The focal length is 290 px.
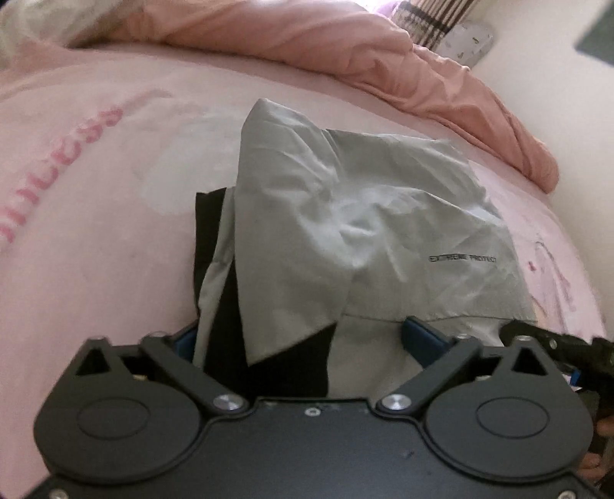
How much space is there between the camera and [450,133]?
0.606 meters

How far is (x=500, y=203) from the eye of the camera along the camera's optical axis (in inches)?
19.38

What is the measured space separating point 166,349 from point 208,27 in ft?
1.663

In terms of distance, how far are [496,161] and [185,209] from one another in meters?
0.822

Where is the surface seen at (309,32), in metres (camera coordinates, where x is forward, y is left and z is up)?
(0.402, 0.008, 0.405)

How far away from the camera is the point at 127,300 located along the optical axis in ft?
0.499

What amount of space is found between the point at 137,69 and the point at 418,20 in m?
2.352

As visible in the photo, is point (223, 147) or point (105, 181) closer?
point (105, 181)

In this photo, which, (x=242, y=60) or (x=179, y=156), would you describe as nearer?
(x=179, y=156)

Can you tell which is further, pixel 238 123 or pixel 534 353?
pixel 238 123

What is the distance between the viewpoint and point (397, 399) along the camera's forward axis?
0.061 meters

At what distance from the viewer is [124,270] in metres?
0.160

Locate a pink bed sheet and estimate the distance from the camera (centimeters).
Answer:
(95, 237), 16.0 centimeters

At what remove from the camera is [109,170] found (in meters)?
0.191

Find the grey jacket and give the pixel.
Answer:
(345,237)

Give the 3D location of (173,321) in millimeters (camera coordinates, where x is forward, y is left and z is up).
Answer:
(157, 86, -39)

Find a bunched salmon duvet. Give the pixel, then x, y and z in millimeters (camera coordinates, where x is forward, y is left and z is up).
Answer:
(345, 50), at (448, -62, 399)

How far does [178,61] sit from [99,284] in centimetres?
39.2

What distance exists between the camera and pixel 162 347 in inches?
3.27

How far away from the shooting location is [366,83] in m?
0.513
